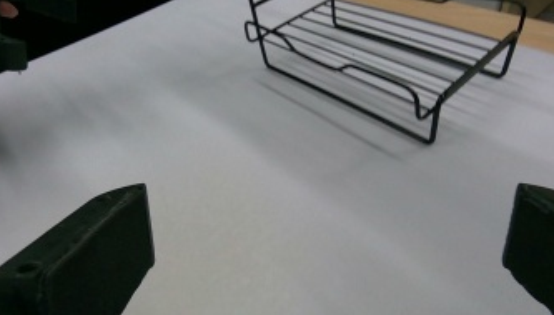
Which one is more in the foreground, the surface at [22, 227] or the surface at [476, 34]?
That's the surface at [22, 227].
From the camera, how far is the surface at [177, 170]? Measure in cm. Round it.
30 cm or so.
Give the depth of the surface at [110, 142] relative to the camera. Measure in cm. Round it.
It's about 34 cm away.
which one closer to camera, the surface at [170, 210] or the surface at [489, 217]?
Closer: the surface at [489, 217]
From where this photo was taken, how far away is the surface at [158, 120]? Measure in cm. Round it.
I'd estimate 35 cm.
